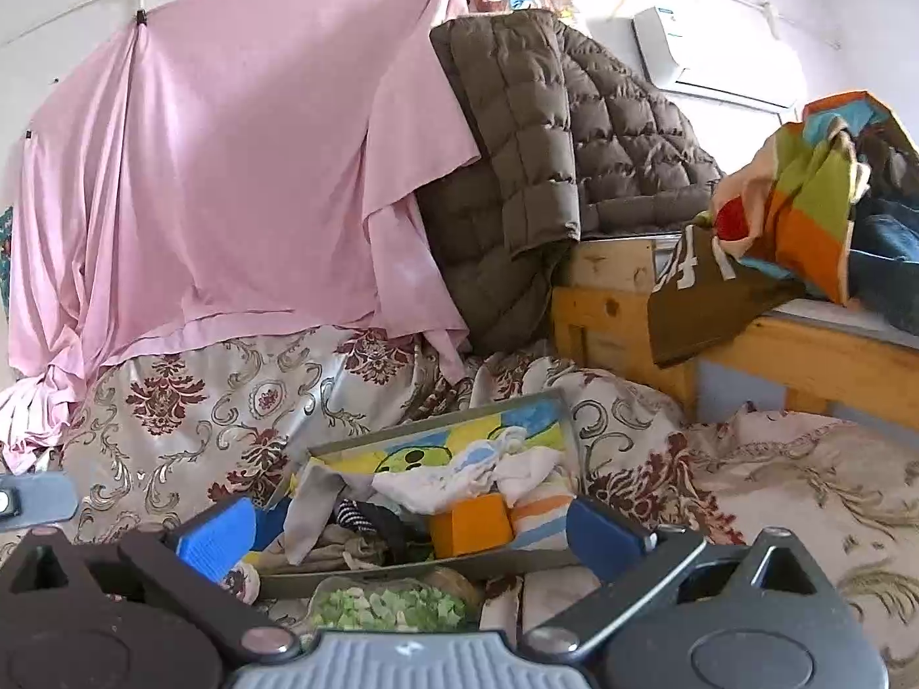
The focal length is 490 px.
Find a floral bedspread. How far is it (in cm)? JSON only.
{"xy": [169, 436], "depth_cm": 67.5}
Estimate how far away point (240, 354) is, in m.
0.80
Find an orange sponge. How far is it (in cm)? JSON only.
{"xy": [476, 525], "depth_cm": 34.9}
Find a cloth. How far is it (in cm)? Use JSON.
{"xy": [220, 177], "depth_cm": 100.6}
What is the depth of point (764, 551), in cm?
6.9
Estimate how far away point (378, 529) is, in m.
0.39
